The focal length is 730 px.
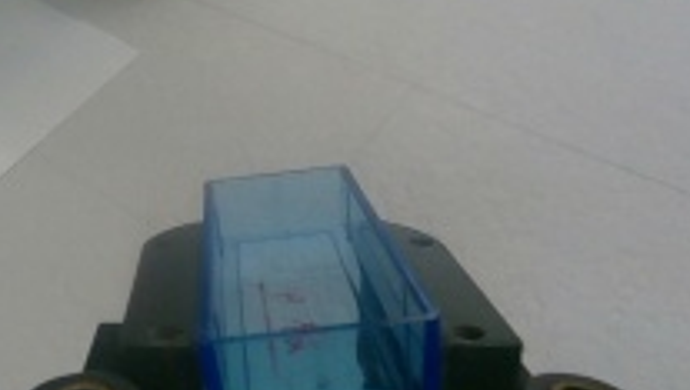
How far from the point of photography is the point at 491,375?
0.077m

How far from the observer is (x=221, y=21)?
28.1 cm

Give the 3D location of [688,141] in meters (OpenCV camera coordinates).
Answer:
(0.098, -0.015, 0.232)

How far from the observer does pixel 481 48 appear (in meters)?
0.262

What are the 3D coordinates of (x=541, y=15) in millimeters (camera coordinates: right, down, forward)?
(66, -62, 270)

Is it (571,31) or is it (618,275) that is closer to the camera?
(618,275)

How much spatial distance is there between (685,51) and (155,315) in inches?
8.83

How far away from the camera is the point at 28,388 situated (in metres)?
0.191

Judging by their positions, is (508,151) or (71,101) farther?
(71,101)

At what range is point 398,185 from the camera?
22.8 cm

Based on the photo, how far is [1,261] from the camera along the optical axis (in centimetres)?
21.8

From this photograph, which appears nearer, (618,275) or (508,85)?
(618,275)

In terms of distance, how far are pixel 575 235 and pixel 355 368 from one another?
0.151 meters

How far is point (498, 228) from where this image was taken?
21.7 centimetres

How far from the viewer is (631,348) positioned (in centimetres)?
19.3

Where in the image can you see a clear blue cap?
[315, 298]

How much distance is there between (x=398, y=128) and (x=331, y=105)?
25mm

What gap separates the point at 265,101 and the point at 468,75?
0.068 meters
